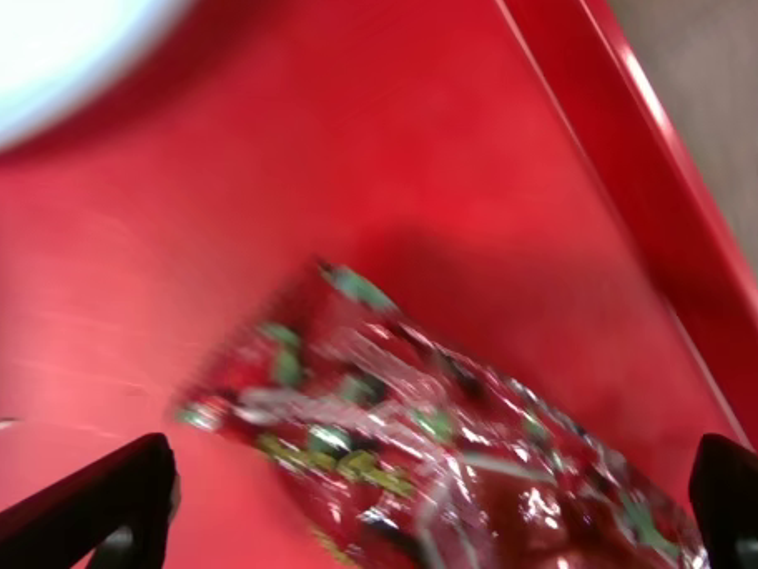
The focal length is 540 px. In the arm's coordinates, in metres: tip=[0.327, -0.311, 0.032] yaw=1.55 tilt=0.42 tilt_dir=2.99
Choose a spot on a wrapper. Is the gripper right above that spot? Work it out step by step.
Wrapper: at (442, 474)
Spot straight below the gripper: (426, 415)
Error right in the image ≈ 0.004 m
Error up in the image ≈ -0.014 m
Image right, in the arm's axes = (cos(yaw), sin(yaw)) = (cos(1.55), sin(1.55)) = (0.021, 1.000)
Image up, in the arm's axes = (-sin(yaw), cos(yaw)) = (-1.000, 0.021)
Move = error right · image right + error up · image up = 0.004 · (0.021, 1.000) + (-0.014) · (-1.000, 0.021) = (0.014, 0.004) m
New position = tip + move = (0.327, -0.311) + (0.014, 0.004) = (0.341, -0.307) m
Length of the move = √(0.014² + 0.004²) = 0.015 m
Lined up (within 0.02 m)? 0.015 < 0.02, so yes
